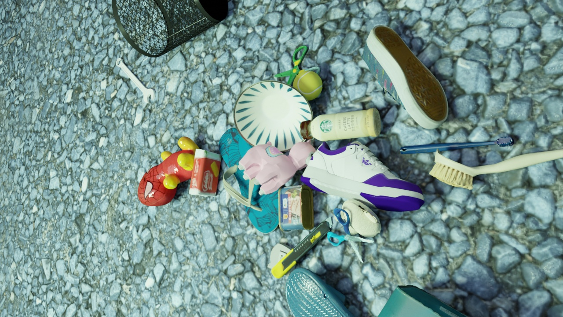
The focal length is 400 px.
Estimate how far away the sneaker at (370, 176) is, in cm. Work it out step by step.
Edges: (306, 162), (423, 196)
Physical size across the view ≈ 23.7 cm
Size in the image = √((423 - 306)² + (196 - 162)²) = 122 px
Depth = focal length × physical size / size in the image = 400 × 23.7 / 122 = 77.7 cm
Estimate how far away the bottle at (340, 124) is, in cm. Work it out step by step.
Edges: (300, 129), (381, 121)
Physical size across the view ≈ 16.7 cm
Size in the image = √((381 - 300)² + (129 - 121)²) = 81 px
Depth = focal length × physical size / size in the image = 400 × 16.7 / 81 = 82.5 cm
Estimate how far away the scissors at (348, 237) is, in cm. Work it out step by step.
Edges: (335, 208), (363, 262)
Physical size across the view ≈ 11.7 cm
Size in the image = √((363 - 335)² + (262 - 208)²) = 61 px
Depth = focal length × physical size / size in the image = 400 × 11.7 / 61 = 76.7 cm
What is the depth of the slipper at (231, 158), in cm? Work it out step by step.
Edges: (222, 135), (276, 227)
Physical size across the view ≈ 25.4 cm
Size in the image = √((276 - 222)² + (227 - 135)²) = 107 px
Depth = focal length × physical size / size in the image = 400 × 25.4 / 107 = 95.0 cm
